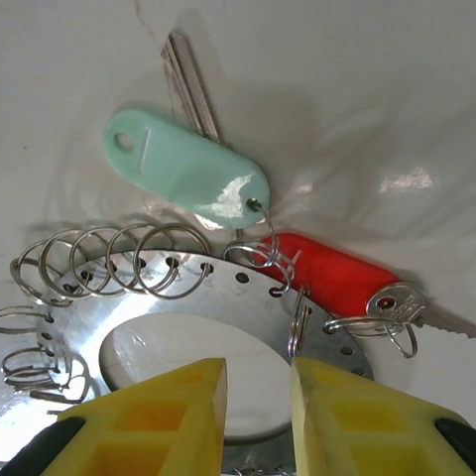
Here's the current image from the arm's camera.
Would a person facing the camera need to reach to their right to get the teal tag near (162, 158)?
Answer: yes
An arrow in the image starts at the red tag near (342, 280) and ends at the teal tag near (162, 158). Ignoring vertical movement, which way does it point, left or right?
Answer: left
